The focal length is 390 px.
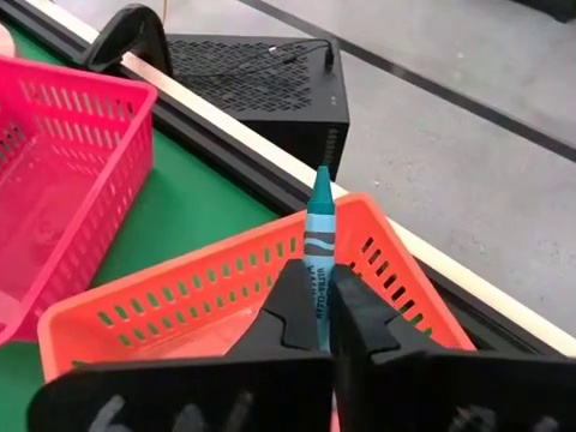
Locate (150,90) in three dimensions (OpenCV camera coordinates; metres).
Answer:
(-0.077, -0.070, 0.216)

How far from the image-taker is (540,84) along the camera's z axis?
64.75 inches

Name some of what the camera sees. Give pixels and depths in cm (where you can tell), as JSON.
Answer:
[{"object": "teal-blue crayon", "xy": [321, 234], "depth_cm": 10.1}, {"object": "orange tray", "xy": [399, 288]}]

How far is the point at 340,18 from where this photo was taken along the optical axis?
184.3 cm

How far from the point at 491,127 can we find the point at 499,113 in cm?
10.3

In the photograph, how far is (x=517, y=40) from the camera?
5.964 feet

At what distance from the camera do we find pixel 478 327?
210 millimetres

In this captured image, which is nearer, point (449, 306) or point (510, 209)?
point (449, 306)

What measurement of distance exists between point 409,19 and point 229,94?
60.35 inches

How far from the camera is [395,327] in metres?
0.070

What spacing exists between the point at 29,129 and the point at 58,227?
7.7 centimetres

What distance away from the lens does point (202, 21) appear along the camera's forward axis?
174.8cm

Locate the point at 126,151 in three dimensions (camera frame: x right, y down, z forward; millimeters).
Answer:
(-87, -34, 207)

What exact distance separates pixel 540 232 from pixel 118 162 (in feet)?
4.472

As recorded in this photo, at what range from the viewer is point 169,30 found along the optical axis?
1.697m

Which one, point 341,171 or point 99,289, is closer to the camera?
point 99,289

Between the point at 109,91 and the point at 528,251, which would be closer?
the point at 109,91

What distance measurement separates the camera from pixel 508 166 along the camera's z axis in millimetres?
1383
